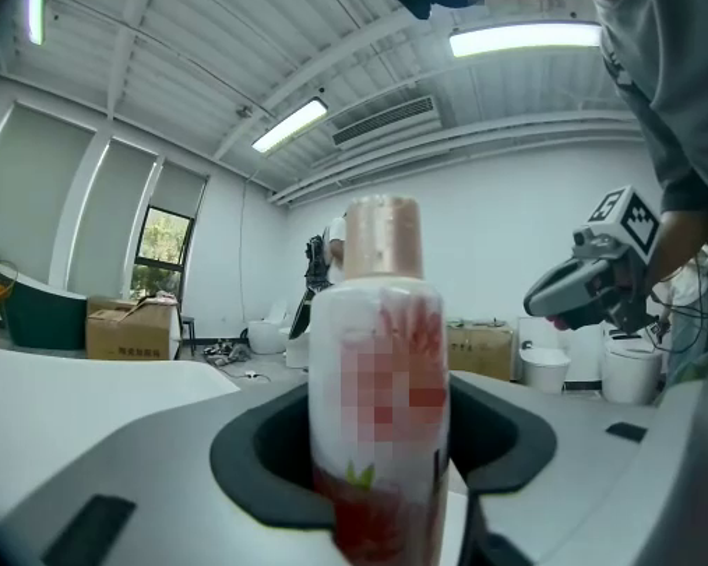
Between the point at (569, 189) and the bottle located at (380, 400), which is further from where the shot was taken?

The point at (569, 189).

Looking at this photo, what's the depth of the point at (362, 173) in feet?

9.6 feet.

which of the point at (352, 194) and the point at (550, 199) does the camera see from farther away

The point at (352, 194).

From this vantage point, how far off is the point at (243, 232) in feet?

11.3 feet.

Depth estimate for the point at (483, 113), please. (in feet)

5.5 feet.

